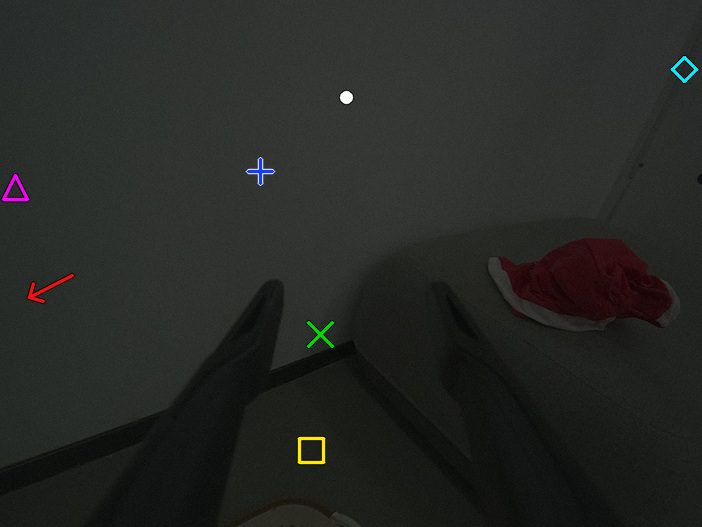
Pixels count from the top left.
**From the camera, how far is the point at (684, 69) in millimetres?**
The camera is 1363 mm from the point at (684, 69).

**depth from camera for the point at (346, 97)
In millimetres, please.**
I'd estimate 531 mm.

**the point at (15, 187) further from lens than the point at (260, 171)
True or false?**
false

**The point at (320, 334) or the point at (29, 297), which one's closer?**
The point at (29, 297) is closest.

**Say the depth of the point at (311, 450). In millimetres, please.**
Depth: 627 mm.

